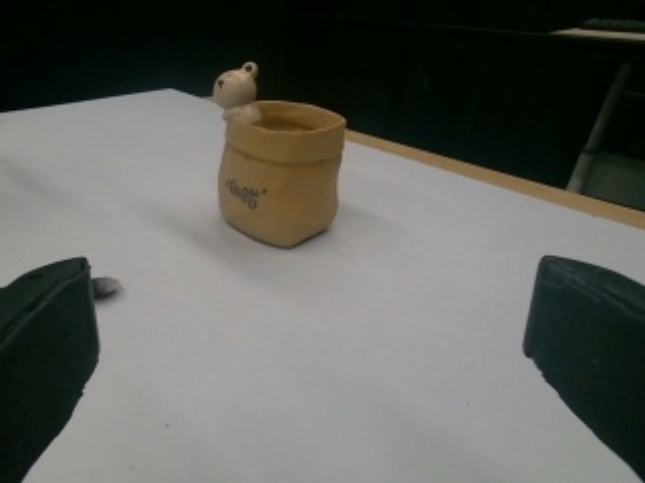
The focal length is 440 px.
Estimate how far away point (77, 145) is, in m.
0.451
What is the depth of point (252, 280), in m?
0.260
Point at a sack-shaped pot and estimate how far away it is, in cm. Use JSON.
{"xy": [281, 166], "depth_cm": 26.1}
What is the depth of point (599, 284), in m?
0.071
